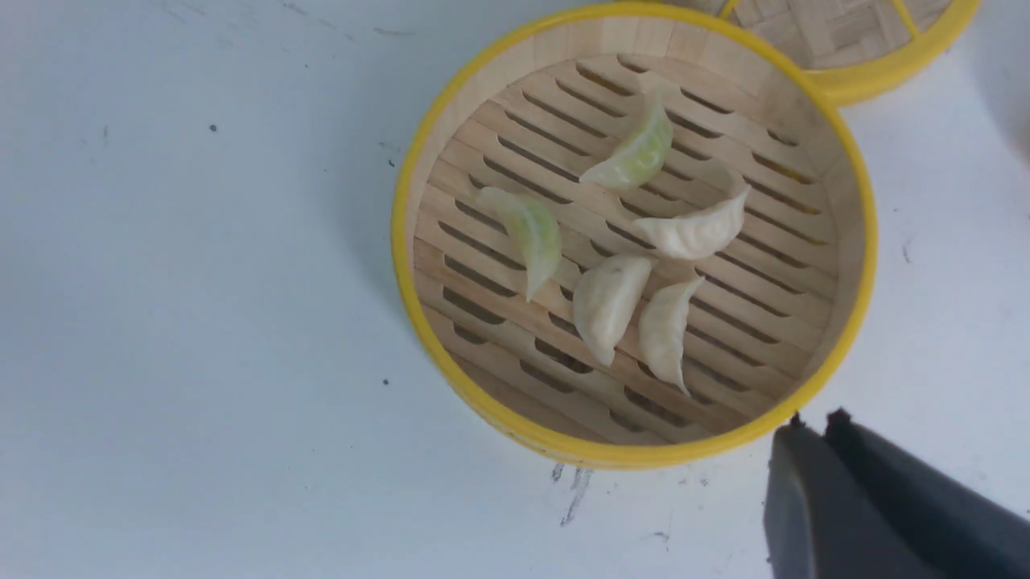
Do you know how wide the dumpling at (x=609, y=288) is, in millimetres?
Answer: ~30mm
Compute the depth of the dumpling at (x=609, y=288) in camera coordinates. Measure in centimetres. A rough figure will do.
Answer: ~33cm
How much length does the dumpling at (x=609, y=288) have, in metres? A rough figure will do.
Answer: ~0.05m
